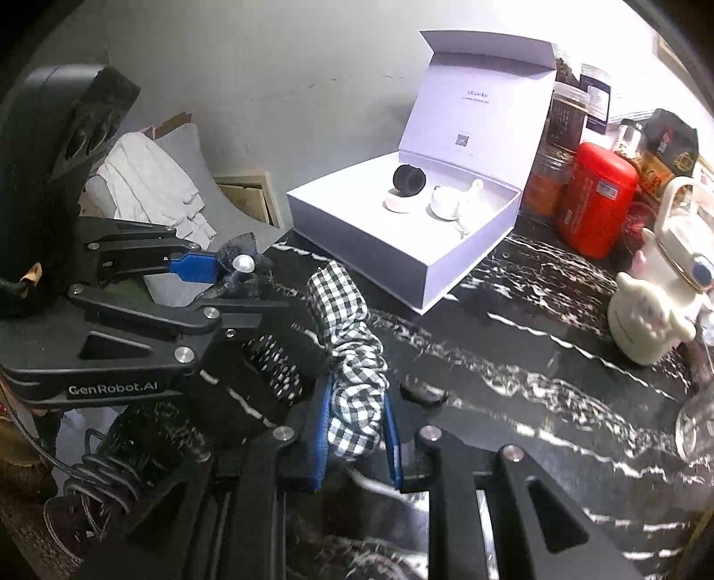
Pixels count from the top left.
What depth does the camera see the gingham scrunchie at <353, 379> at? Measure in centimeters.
~10.1 centimeters.
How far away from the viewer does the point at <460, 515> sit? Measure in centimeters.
~4.4 centimeters.
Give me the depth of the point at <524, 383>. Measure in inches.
~7.5 inches.
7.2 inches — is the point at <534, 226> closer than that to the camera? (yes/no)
No.
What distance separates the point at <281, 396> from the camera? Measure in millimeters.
~187 millimeters.
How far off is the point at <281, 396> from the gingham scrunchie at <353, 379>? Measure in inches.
~4.2 inches.
